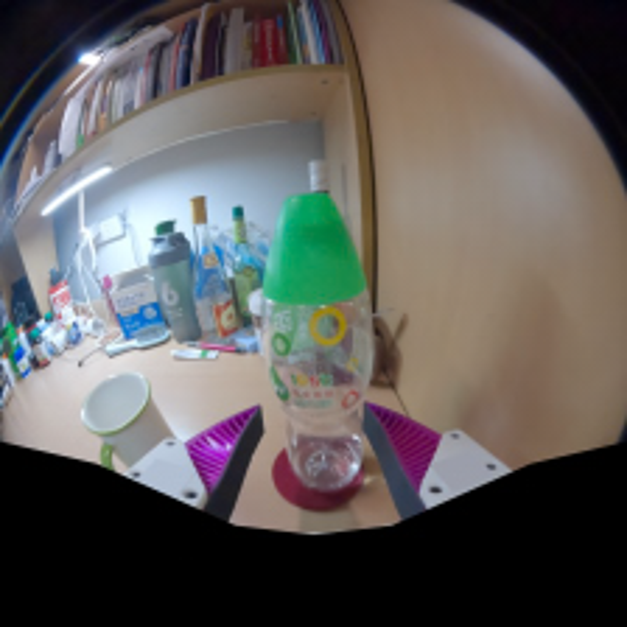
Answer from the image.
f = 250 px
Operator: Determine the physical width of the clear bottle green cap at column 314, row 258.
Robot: About 39 millimeters, judging by the image.
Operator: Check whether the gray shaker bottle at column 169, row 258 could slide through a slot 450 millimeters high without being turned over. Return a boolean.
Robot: true
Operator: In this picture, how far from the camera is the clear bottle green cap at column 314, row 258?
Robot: The depth is 107 millimeters.
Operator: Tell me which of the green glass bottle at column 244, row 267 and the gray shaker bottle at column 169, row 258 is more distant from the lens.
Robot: The farther one is the green glass bottle.
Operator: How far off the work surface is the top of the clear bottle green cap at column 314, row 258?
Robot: It reaches 236 millimeters.
